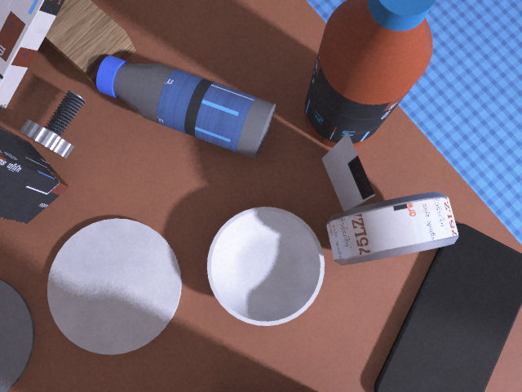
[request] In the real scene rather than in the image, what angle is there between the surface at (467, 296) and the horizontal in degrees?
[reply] 0°
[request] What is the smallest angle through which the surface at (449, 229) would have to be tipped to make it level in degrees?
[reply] 42°
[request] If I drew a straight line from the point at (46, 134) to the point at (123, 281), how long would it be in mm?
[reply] 125 millimeters
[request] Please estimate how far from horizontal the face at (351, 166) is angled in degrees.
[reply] 79°
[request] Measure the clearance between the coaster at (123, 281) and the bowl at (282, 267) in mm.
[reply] 30 millimeters
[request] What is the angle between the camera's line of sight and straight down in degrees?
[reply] 10°
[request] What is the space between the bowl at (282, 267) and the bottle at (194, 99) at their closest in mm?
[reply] 39 millimeters
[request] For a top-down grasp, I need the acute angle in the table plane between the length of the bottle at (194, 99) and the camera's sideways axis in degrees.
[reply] 21°
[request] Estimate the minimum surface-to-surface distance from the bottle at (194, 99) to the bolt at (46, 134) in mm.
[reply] 14 millimeters
